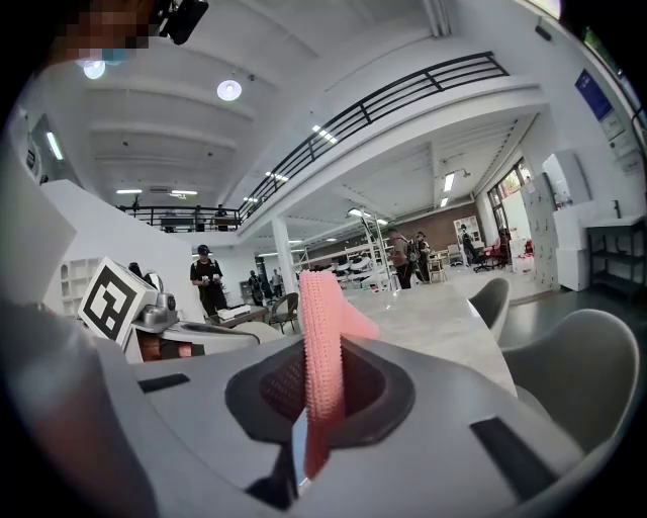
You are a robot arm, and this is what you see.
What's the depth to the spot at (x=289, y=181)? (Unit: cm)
296.6 centimetres.
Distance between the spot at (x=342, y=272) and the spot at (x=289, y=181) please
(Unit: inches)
85.1 inches.
